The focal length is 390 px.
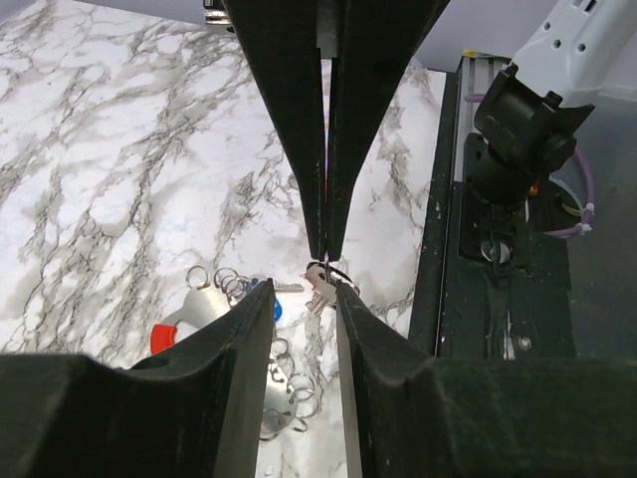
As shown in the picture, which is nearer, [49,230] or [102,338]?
[102,338]

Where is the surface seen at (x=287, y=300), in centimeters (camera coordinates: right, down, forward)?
(-3.2, 5.3, 36.8)

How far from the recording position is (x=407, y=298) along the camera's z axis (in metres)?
0.376

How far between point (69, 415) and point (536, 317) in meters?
0.409

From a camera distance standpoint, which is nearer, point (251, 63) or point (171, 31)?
point (251, 63)

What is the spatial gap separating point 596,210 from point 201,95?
52.4 cm

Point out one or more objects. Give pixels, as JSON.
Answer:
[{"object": "small silvery key", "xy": [318, 276]}]

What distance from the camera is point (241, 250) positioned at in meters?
0.397

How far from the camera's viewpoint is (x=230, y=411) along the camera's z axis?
0.079 m

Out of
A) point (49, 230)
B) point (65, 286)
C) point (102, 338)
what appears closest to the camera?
point (102, 338)

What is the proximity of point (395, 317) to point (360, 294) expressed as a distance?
0.128ft

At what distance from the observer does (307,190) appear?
128 millimetres

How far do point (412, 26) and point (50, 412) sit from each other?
3.64 inches

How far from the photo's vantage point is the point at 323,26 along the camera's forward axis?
0.088 meters

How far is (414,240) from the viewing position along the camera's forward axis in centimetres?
41.6

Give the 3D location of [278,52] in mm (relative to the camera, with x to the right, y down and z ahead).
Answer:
(-10, -45, 91)

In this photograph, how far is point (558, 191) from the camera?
0.471 m

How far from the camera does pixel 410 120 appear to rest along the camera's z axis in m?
0.533
